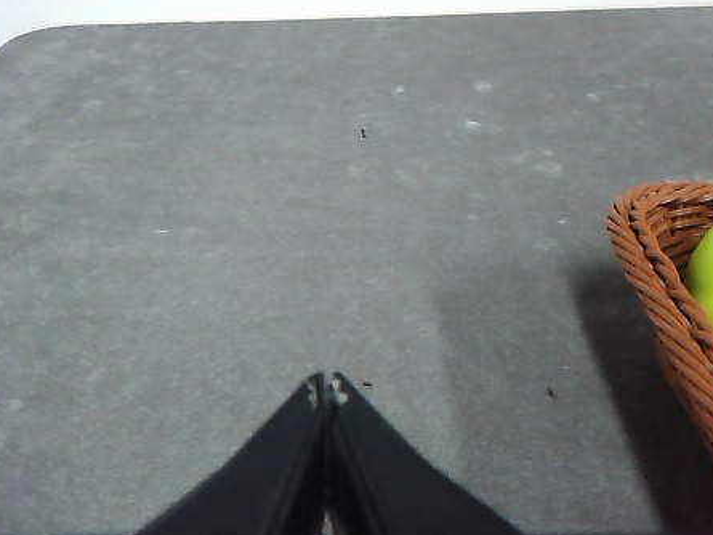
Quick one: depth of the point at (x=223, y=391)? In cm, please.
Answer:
About 29.7 centimetres.
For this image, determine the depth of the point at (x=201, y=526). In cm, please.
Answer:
About 8.0 centimetres.
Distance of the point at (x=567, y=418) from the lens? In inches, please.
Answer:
About 11.2 inches.
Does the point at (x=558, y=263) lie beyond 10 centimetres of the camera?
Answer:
Yes.
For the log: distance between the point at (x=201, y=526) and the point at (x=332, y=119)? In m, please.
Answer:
About 0.462 metres.
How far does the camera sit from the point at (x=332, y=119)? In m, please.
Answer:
About 0.522 metres.
